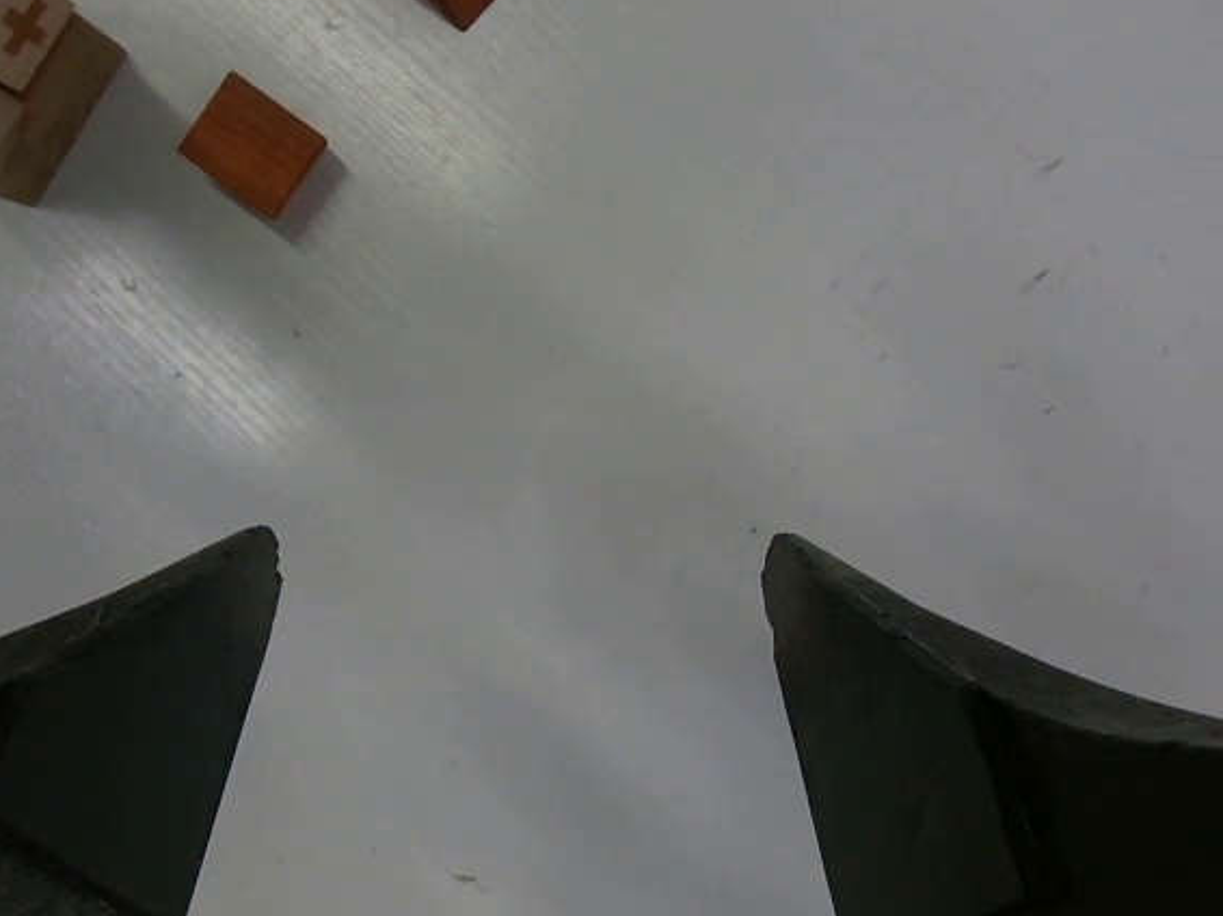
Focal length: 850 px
Prompt: Width of the brown block at column 245, row 141 please. Tell me briefly.
Response: About 3.5 cm across.

